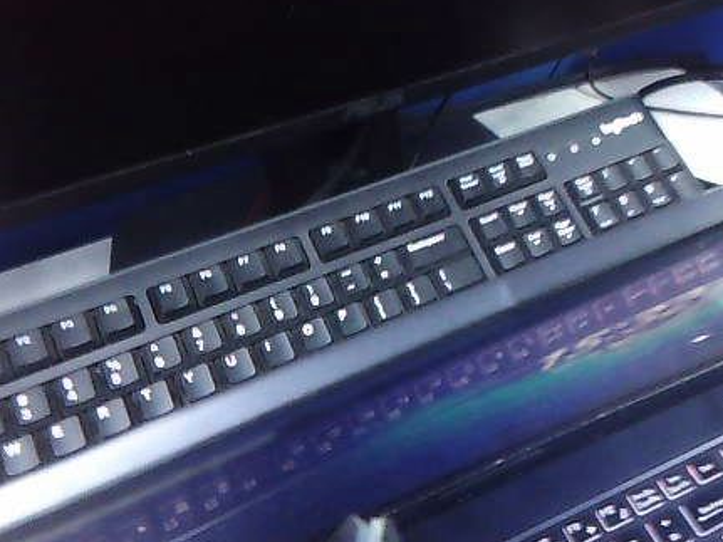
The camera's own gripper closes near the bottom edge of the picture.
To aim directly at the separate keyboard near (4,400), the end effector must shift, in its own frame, down.
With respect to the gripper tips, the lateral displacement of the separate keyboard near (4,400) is 7.3 inches left.
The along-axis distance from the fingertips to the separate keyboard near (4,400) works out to 7.5 inches.
